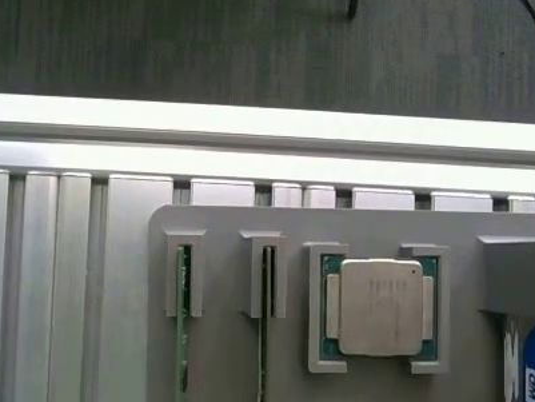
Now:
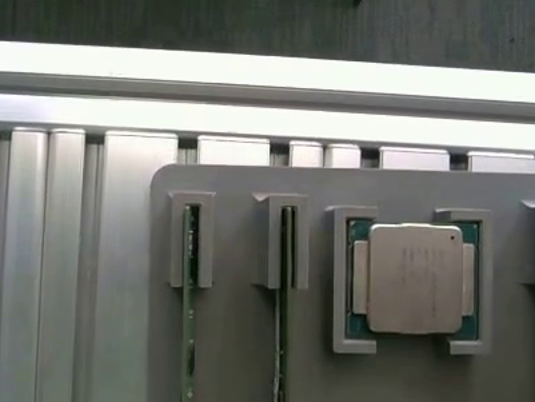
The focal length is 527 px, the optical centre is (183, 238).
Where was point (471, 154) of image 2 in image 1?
[434, 194]
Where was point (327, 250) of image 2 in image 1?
[304, 281]
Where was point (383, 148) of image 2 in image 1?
[356, 189]
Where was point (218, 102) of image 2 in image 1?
[209, 147]
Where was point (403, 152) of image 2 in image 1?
[373, 193]
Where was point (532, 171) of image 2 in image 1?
[488, 210]
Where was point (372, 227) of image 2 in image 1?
[343, 262]
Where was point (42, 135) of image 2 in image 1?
[53, 178]
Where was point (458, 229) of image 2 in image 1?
[418, 263]
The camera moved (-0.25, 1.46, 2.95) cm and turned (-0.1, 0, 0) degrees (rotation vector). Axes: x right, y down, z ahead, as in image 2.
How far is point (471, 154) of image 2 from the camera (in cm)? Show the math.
In image 1: (434, 194)
Lens distortion: small
With the camera's turn undone = (434, 194) rotated by (0.1, 0, 0) degrees = (434, 193)
Shift in y = 193 − 154 = 39 px
Pixels from centre = 193 − 238 = -45 px
Depth = (focal length × move down − pixels from centre × move ahead) / shift = (527 × 1.46 − (-45) × 2.95) / 39 = (769.42 − (-132.75)) / 39 = 902.17 / 39 = 23.1 cm
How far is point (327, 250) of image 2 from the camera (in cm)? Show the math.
In image 1: (304, 281)
Lens distortion: small
With the camera's turn undone = (304, 281) rotated by (0.1, 0, 0) degrees = (304, 280)
Shift in y = 280 − 250 = 30 px
Pixels from centre = 280 − 238 = 42 px
Depth = (focal length × move down − pixels from centre × move ahead) / shift = (527 × 1.46 − 42 × 2.95) / 30 = (769.42 − 123.9) / 30 = 645.52 / 30 = 21.5 cm
